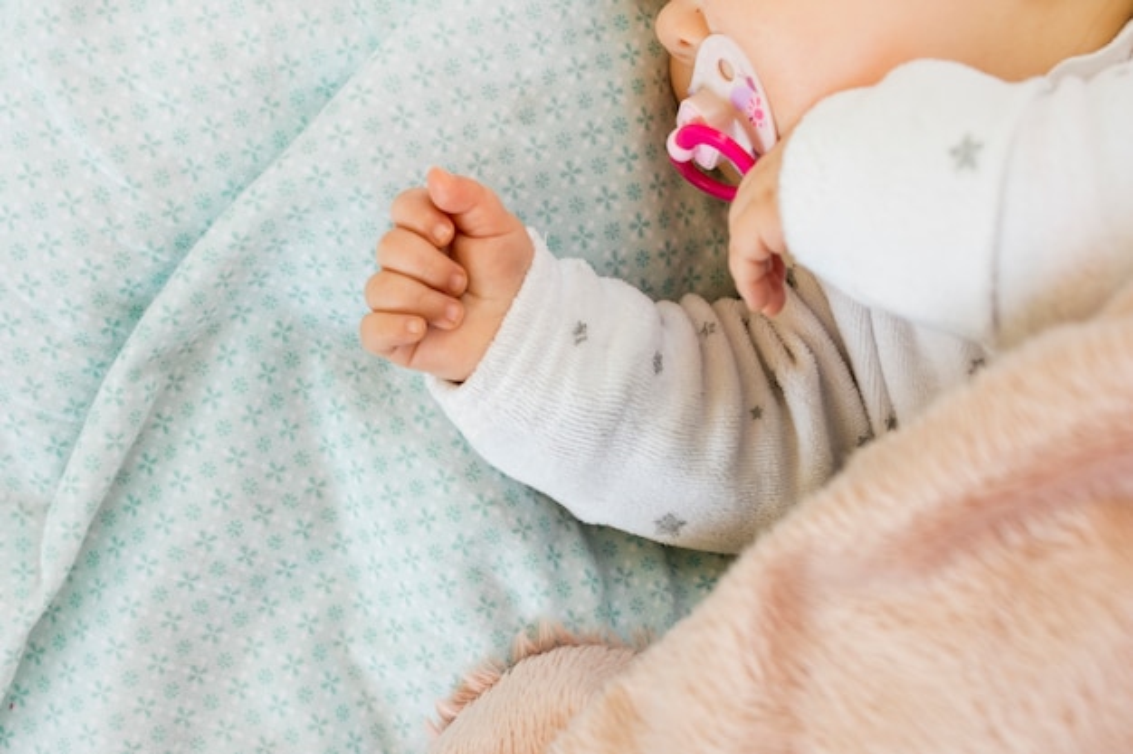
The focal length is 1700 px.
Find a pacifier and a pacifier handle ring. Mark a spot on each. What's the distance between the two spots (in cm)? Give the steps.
Pacifier: at (721, 118), depth ≈ 50.8 cm
Pacifier handle ring: at (715, 143), depth ≈ 50.7 cm
Offset across the image ≈ 0.8 cm
Depth offset = 50.8 - 50.7 = 0.1 cm
Total distance = √(offset across the image² + depth offset²) = √(0.8² + 0.1²) = 0.8 cm
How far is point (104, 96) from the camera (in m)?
0.541
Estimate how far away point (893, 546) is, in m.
0.391
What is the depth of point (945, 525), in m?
0.387
